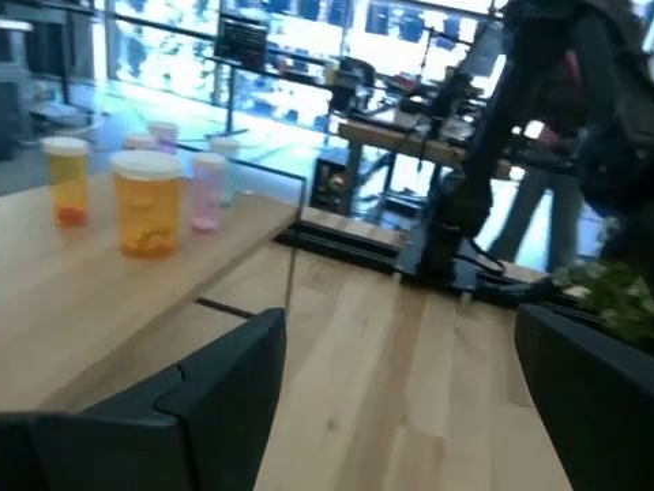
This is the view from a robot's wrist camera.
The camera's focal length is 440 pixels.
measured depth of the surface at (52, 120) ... 362.4 centimeters
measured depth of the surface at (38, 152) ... 338.8 centimeters
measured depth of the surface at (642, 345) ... 45.9 centimeters
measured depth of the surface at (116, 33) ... 447.6 centimeters
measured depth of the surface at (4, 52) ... 332.0 centimeters
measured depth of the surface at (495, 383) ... 48.5 centimeters
